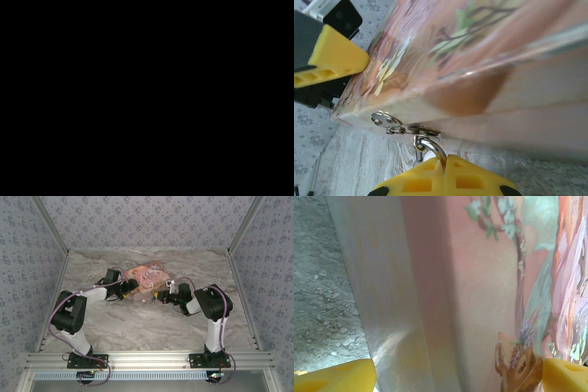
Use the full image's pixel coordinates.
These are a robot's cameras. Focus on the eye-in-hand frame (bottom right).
Right now, the box at <456, 277> is 6.2 cm from the gripper tips.
